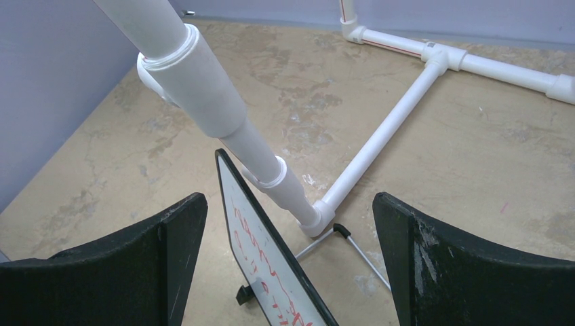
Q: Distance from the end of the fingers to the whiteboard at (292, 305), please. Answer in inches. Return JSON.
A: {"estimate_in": 4.6}
